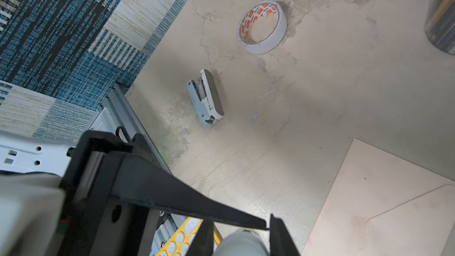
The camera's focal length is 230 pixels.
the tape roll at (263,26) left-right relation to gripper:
Right.
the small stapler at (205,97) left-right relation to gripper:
Left.
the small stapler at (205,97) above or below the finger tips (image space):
Above.
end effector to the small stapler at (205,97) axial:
31.7cm.
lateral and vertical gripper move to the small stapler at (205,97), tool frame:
Left by 6.2cm; down by 8.8cm.
